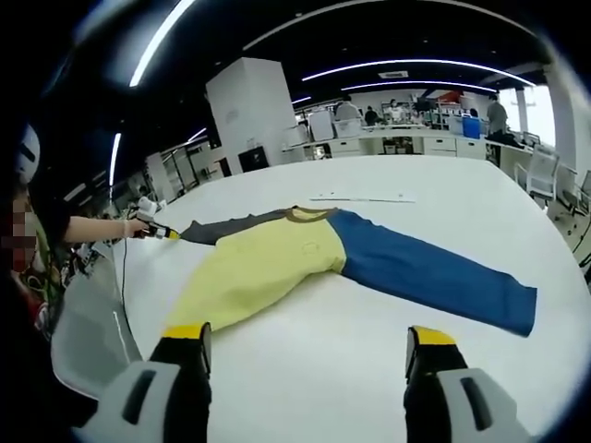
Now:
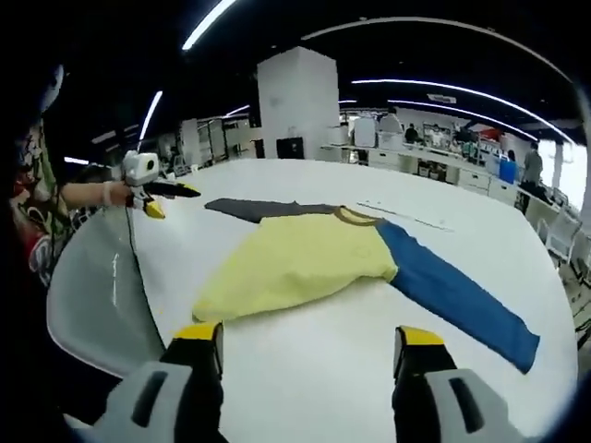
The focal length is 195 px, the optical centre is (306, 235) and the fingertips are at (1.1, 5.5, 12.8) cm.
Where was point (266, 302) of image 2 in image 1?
[220, 319]
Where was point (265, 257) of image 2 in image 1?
[219, 276]
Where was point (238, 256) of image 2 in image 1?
[196, 281]
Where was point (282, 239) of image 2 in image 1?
[235, 255]
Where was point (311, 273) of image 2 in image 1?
[261, 283]
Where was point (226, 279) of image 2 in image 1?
[186, 304]
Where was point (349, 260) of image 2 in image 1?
[298, 260]
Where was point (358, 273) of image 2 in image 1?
[306, 272]
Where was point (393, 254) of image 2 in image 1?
[344, 242]
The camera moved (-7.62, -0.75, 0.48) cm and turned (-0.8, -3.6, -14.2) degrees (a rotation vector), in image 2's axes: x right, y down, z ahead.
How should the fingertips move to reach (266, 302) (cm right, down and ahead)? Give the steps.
In image 1: (220, 319)
Lens distortion: too large to triangulate
Depth by eye ≈ 23.1 cm
Right of the camera ≈ -5.0 cm
Down from the camera ≈ 8.4 cm
Offset = (right, down, depth) − fingertips = (-5.0, 8.4, 23.1) − (1.1, 5.5, 12.8) = (-6.1, 2.9, 10.3) cm
Is that point where the fingertips would close? no
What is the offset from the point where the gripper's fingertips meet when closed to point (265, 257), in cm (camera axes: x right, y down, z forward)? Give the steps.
In image 1: (219, 276)
Lens distortion: too large to triangulate
Depth by eye ≈ 31.7 cm
Right of the camera = (x − centre x) × depth / focal length = (265 − 306) × 31.7 / 195 = -6.7 cm
Down from the camera = (y − centre y) × depth / focal length = (257 − 235) × 31.7 / 195 = 3.6 cm
Offset = (right, down, depth) − fingertips = (-6.7, 3.6, 31.7) − (1.1, 5.5, 12.8) = (-7.8, -1.9, 18.9) cm
Is that point where the fingertips would close? no
